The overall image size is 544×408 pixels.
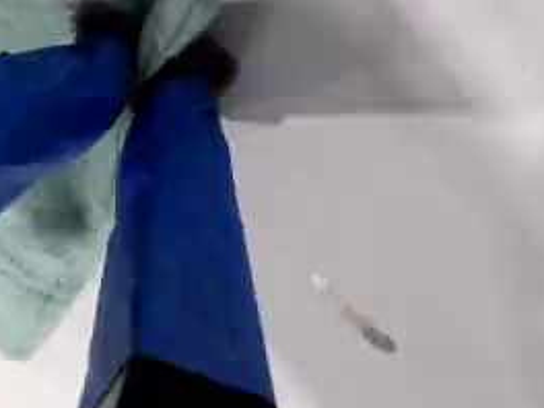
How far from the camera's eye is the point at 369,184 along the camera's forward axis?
161 millimetres

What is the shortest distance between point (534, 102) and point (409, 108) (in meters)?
0.02

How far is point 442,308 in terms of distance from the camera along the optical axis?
16.7cm

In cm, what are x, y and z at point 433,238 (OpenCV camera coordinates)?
(2.5, 0.5, 16.1)

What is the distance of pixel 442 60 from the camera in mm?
146

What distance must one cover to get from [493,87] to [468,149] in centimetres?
1.1

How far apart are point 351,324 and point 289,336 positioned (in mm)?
13

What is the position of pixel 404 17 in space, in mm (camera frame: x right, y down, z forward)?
(18, -26, 144)

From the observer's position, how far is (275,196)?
16.9 centimetres

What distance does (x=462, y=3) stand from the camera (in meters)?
0.14

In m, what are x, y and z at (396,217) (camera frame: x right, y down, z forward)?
(0.019, 0.002, 0.162)

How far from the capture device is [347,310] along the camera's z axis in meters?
0.17

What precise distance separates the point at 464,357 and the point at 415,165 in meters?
0.04

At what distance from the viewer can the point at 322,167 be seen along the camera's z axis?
16.2 cm

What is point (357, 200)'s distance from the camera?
16.3 centimetres

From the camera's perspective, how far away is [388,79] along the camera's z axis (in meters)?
0.15
